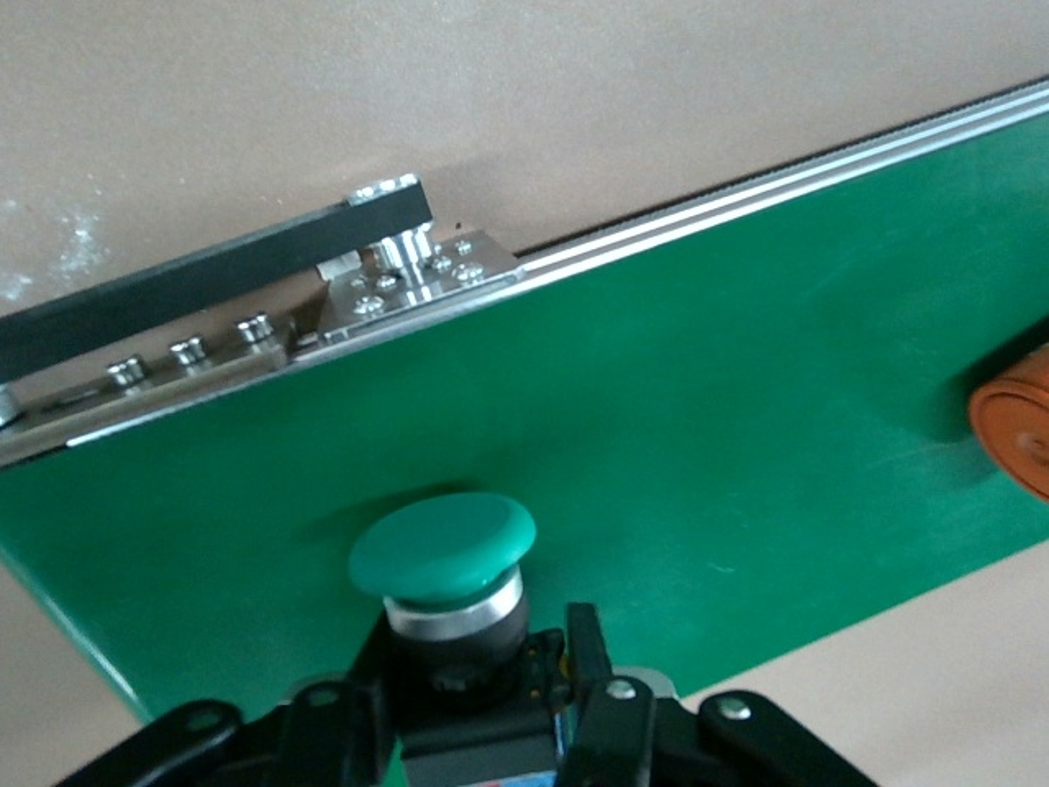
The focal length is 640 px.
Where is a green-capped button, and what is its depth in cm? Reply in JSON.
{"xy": [431, 553], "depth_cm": 13.4}
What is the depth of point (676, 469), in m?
0.171
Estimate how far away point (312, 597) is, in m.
0.160
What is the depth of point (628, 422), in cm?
16.2
